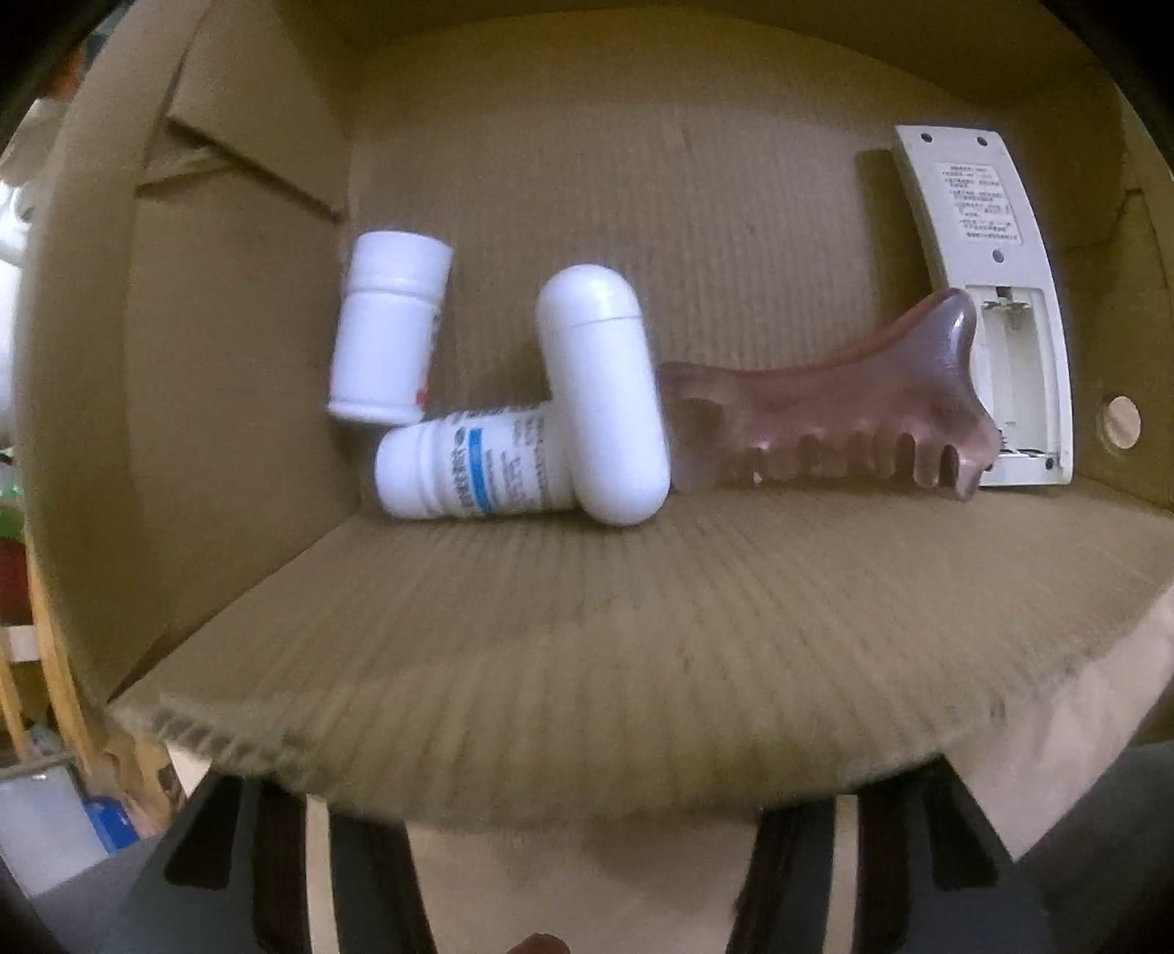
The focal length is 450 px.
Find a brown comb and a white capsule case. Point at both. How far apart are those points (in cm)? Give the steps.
Brown comb: pixel (890, 405), depth ≈ 9.8 cm
White capsule case: pixel (593, 339), depth ≈ 8.1 cm
Gap in the image plane ≈ 8.0 cm
Depth gap = 9.8 − 8.1 = 1.7 cm
Straight-line distance = √(gap in the image plane² + depth gap²) = √(8.0² + 1.7²) = 8.2 cm
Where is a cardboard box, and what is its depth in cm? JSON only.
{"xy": [756, 647], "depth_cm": 5.1}
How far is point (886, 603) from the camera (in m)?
0.056
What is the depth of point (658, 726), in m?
0.041
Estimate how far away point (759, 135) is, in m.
0.099
